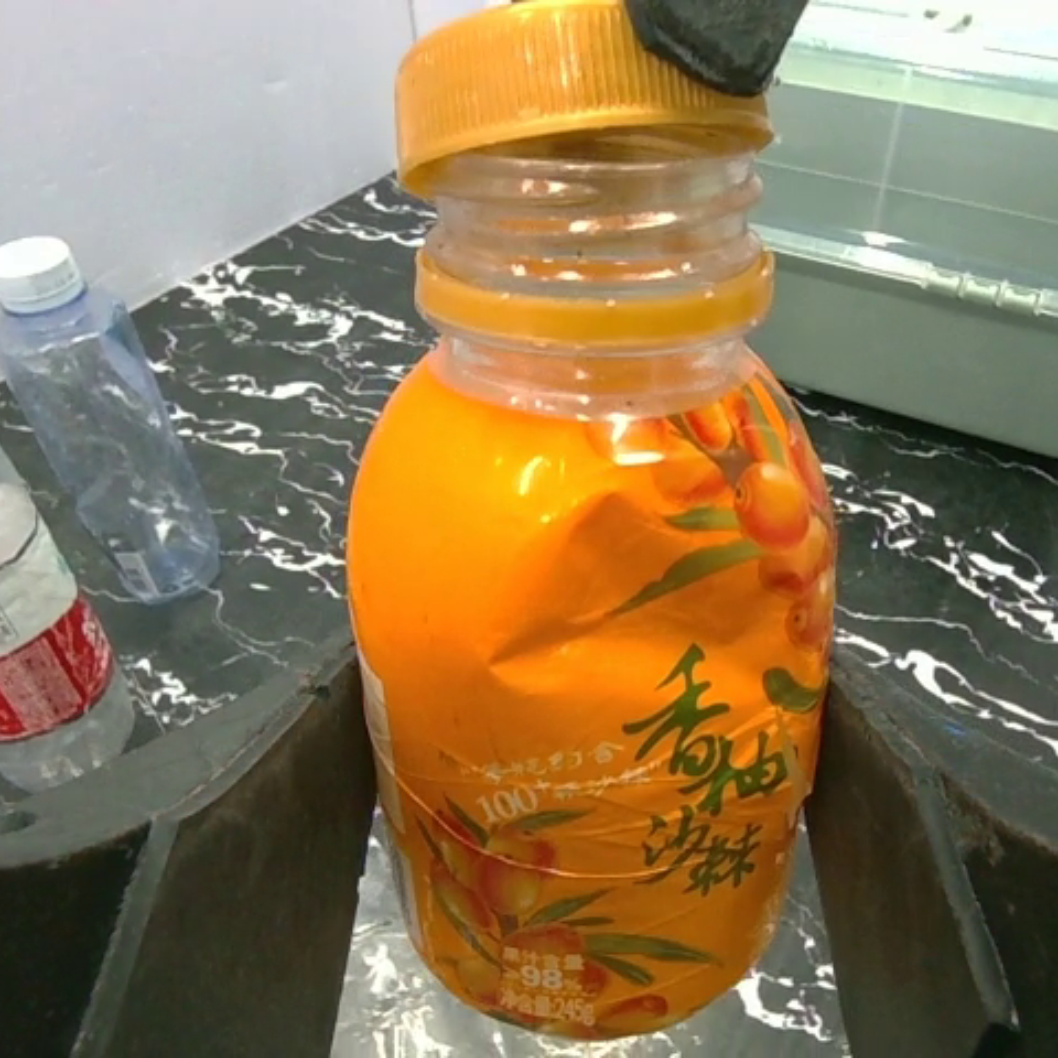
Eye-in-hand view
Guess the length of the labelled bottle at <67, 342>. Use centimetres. ~18.1 centimeters.
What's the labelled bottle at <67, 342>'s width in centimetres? ~5.3 centimeters.
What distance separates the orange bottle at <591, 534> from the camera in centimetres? ~9.7 centimeters.
